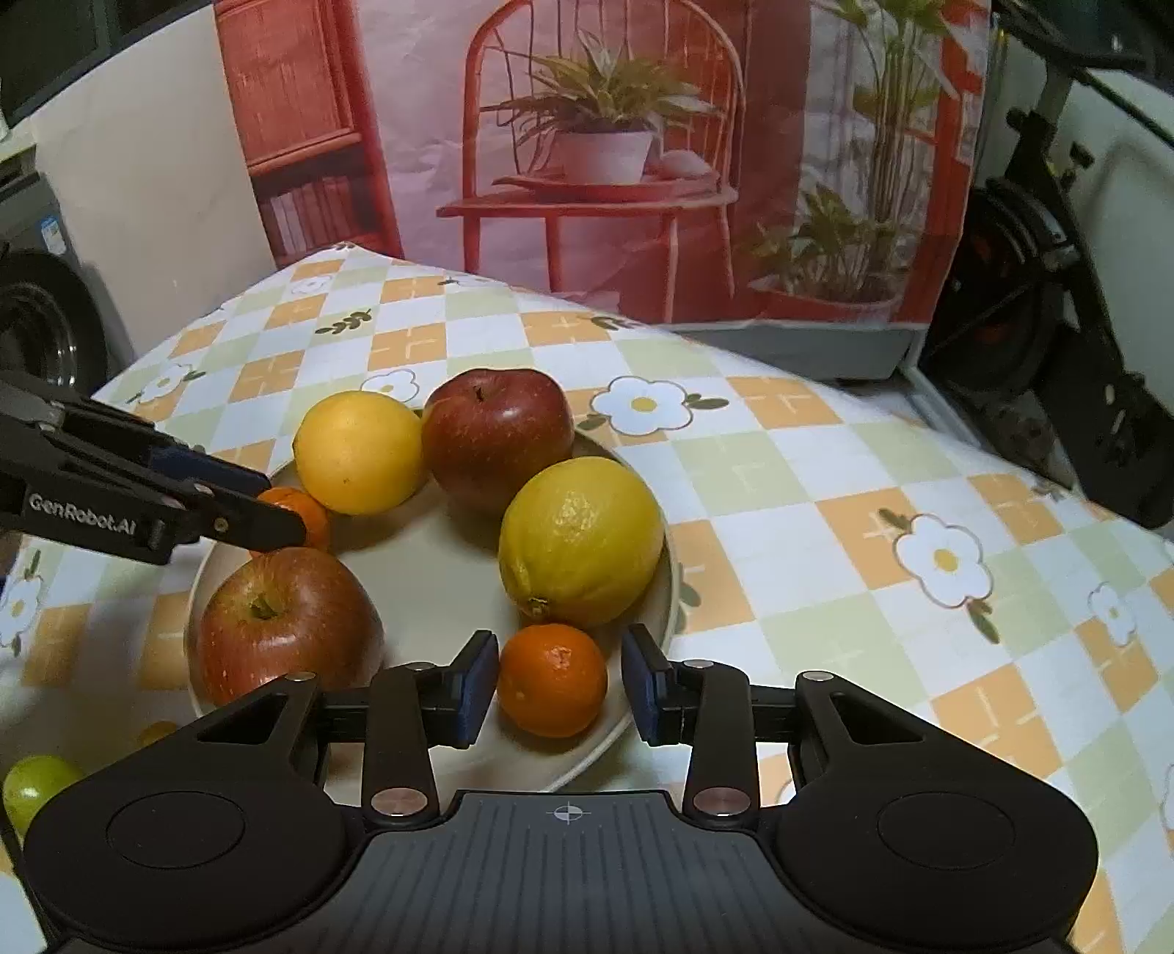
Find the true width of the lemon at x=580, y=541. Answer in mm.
Close to 51 mm.

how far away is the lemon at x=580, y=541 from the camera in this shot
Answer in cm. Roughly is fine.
Close to 17 cm.

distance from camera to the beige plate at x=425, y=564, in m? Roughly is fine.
The beige plate at x=425, y=564 sits about 0.22 m away.

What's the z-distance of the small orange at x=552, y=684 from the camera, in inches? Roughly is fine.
6 in or so.

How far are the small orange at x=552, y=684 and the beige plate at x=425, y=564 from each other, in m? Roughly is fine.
0.09 m or so.

